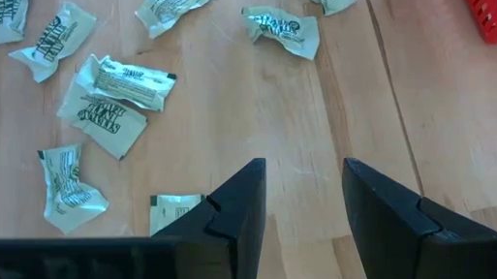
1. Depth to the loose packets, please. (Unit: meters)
It's 0.202 m away.
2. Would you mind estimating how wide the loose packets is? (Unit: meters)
Probably around 0.025 m.
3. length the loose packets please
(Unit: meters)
I make the loose packets about 0.055 m.
